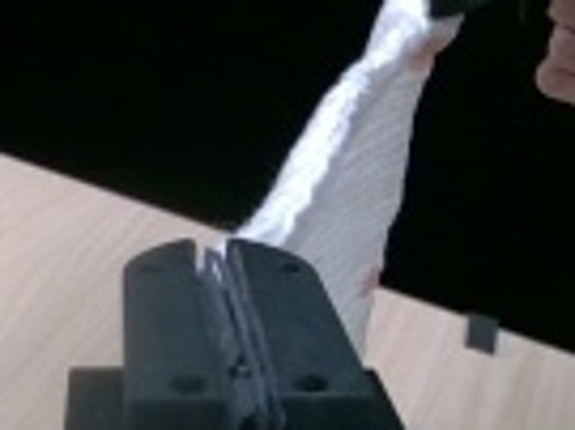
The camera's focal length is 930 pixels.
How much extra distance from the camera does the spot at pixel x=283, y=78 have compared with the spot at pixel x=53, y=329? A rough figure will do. 676 mm
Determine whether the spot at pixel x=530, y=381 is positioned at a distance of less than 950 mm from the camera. yes
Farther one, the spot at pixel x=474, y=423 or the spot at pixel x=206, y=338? the spot at pixel x=474, y=423
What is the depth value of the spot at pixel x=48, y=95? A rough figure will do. 1341 mm
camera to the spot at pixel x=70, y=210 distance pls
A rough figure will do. 698 mm
